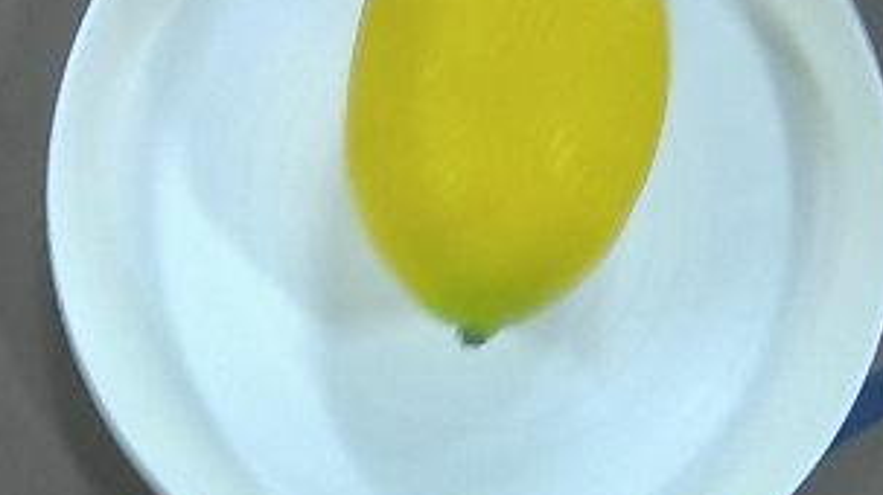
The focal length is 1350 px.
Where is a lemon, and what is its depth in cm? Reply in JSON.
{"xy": [514, 48], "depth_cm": 25.9}
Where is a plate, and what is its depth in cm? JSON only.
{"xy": [531, 481], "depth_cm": 30.2}
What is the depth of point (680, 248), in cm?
30.8
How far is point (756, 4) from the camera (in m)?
0.309
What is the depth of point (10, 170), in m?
0.306
